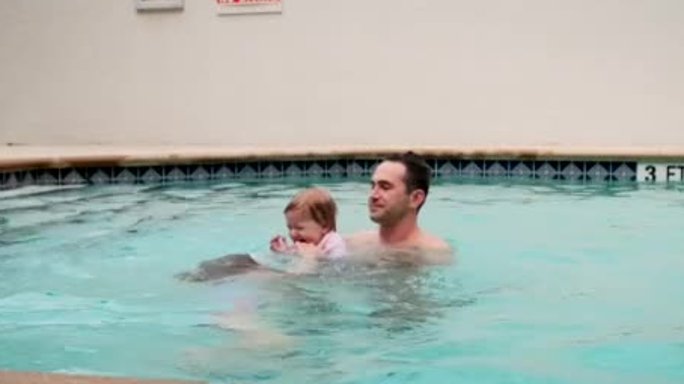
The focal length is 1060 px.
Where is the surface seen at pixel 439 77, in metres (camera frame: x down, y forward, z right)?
(-0.99, 9.14, 0.84)

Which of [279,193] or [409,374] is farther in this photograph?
[279,193]

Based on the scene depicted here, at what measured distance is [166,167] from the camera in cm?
781

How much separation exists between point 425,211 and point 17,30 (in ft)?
18.2

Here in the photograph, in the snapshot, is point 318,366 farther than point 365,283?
No

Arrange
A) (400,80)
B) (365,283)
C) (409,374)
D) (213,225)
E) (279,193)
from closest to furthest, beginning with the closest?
(409,374) < (365,283) < (213,225) < (279,193) < (400,80)

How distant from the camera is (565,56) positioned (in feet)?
28.9

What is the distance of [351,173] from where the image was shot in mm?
8180

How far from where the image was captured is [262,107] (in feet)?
31.3

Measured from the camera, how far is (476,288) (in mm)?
3753

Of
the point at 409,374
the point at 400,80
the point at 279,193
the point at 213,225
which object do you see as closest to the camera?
the point at 409,374

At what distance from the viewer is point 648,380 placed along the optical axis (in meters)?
2.53

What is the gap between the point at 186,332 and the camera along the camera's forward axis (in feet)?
9.98

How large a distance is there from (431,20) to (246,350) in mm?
6695

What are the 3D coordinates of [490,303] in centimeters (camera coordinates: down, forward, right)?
(37, 349, 49)

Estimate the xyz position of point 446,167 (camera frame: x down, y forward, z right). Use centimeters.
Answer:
(-19, 812, 81)

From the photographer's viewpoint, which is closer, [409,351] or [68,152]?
[409,351]

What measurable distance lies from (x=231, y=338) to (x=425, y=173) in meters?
1.47

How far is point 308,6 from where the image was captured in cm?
940

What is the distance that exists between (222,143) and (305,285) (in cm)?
623

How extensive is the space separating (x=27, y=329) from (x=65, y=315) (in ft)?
0.67

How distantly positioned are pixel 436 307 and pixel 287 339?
647 millimetres

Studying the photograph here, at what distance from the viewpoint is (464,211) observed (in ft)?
20.2
